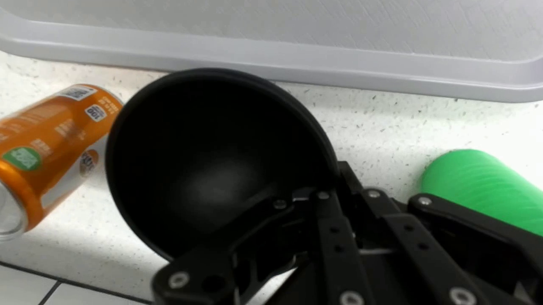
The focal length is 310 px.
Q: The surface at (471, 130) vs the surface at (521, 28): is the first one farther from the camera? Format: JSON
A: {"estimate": true}
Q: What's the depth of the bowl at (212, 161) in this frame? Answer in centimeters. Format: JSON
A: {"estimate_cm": 19.3}
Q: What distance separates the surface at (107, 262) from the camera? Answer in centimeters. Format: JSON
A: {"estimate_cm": 32.6}
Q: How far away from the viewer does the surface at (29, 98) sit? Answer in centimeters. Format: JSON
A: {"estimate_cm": 23.9}
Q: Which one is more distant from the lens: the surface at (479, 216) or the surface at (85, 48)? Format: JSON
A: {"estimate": "surface at (85, 48)"}
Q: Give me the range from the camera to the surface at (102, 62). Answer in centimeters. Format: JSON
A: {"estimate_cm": 20.1}
